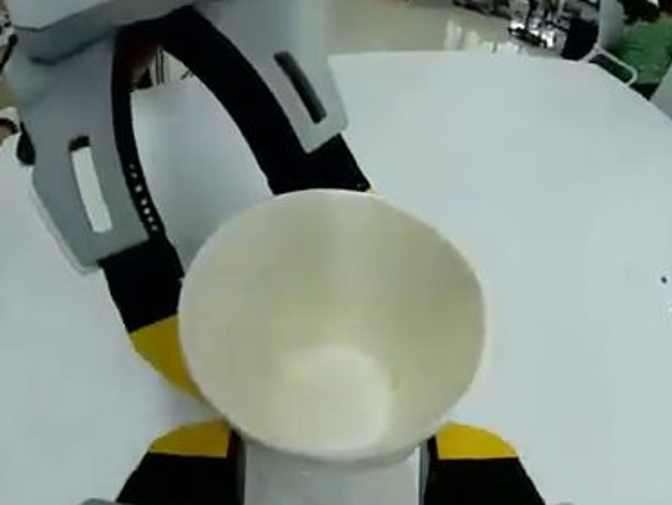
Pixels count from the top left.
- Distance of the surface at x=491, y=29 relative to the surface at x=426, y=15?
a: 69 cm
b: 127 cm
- a: 69 cm
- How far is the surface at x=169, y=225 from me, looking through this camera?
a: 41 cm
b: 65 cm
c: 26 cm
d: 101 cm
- c: 26 cm
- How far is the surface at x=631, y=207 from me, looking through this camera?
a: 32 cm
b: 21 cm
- a: 32 cm
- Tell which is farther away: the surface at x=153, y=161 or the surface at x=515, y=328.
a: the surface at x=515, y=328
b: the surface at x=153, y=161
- b: the surface at x=153, y=161
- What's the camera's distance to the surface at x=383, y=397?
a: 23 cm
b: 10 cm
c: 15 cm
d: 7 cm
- b: 10 cm
